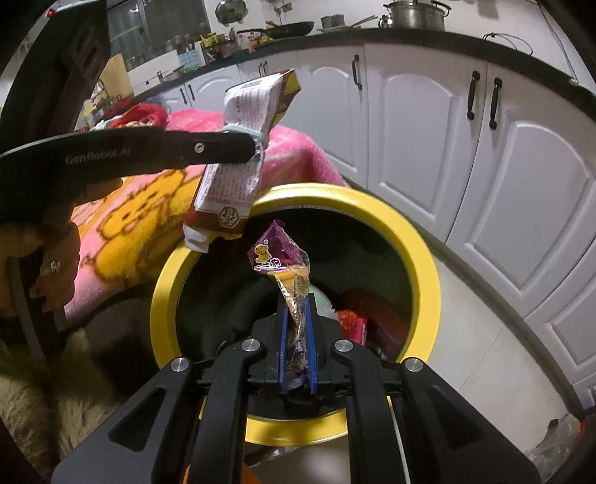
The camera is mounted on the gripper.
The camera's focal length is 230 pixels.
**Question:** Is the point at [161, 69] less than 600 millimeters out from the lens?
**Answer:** No.

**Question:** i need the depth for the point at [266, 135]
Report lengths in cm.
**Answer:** Approx. 14 centimeters.

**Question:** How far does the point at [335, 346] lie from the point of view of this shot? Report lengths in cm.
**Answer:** Approx. 8 centimeters.

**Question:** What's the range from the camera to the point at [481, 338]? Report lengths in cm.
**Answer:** Approx. 50 centimeters.

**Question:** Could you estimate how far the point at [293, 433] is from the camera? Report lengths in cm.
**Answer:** Approx. 11 centimeters.

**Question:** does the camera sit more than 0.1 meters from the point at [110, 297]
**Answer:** Yes.

